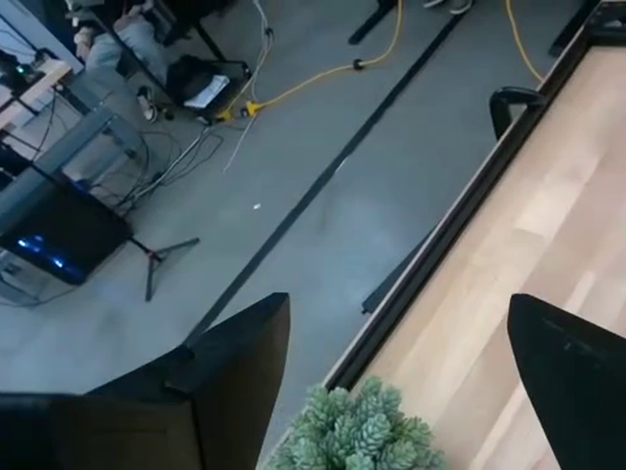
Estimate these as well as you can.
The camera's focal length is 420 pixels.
Prompt: What is the Euclidean distance between the green plant located at 351,431 and the spot at pixel 373,111?
A. 4.95 m B. 2.25 m
Response: B

Prompt: please estimate depth for the green plant located at 351,431
A. 0.31 m B. 0.45 m
Response: A

Prompt: From the camera's point of view, how much farther is the spot at pixel 73,124 than the spot at pixel 287,381?
A. 3.09 m B. 1.28 m C. 1.99 m D. 4.81 m
Response: B

Prompt: Answer this for the image: the spot at pixel 519,116 closer to the camera than the spot at pixel 232,201?
A. No B. Yes
Response: B

Prompt: distance from camera to the spot at pixel 104,213?
A. 2.69 m B. 1.59 m C. 4.56 m D. 7.72 m
Response: A

